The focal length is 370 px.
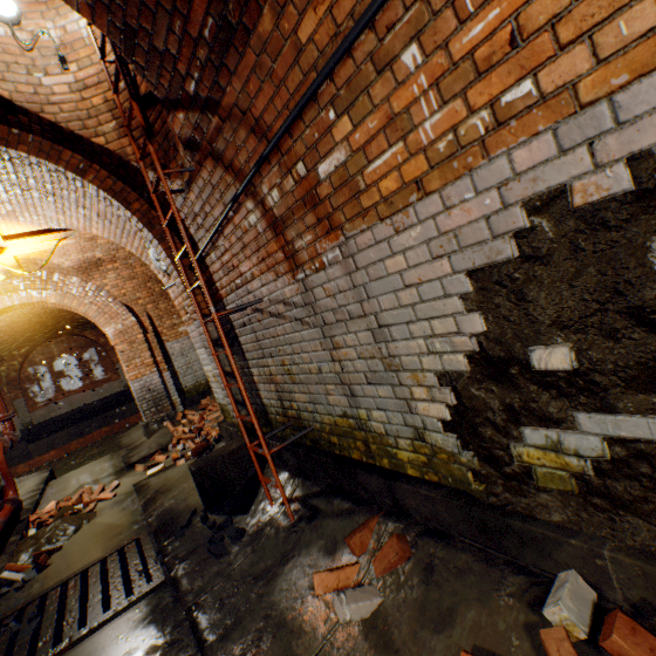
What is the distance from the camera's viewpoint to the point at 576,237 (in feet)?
4.25

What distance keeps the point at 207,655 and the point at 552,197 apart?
317cm

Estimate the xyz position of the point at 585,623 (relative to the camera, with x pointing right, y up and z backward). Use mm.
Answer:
(978, -1126, -1499)

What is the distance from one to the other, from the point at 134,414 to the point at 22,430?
532cm

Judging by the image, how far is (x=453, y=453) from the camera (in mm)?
2140

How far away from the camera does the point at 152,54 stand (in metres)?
2.42

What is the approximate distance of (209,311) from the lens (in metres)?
4.44

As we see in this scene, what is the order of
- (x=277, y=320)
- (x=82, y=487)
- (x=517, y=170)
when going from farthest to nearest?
(x=82, y=487) → (x=277, y=320) → (x=517, y=170)

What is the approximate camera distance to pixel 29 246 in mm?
6676

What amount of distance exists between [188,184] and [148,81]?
0.89 m

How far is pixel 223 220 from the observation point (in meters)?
3.19

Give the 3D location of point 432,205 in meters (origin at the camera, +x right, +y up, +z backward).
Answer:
(0.46, 0.55, -1.68)

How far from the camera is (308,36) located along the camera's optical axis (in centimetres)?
176

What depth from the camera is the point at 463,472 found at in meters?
2.10

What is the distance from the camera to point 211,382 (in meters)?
5.79

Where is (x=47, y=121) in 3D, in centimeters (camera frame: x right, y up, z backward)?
(-268, 198, -343)

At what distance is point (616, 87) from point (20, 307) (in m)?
10.9

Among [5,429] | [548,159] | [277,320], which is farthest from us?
[5,429]

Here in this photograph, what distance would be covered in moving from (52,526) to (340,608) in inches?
224

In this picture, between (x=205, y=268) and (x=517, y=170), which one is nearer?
(x=517, y=170)

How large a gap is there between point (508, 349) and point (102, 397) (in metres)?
24.5

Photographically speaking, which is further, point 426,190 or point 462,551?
point 462,551

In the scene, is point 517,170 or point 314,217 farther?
point 314,217
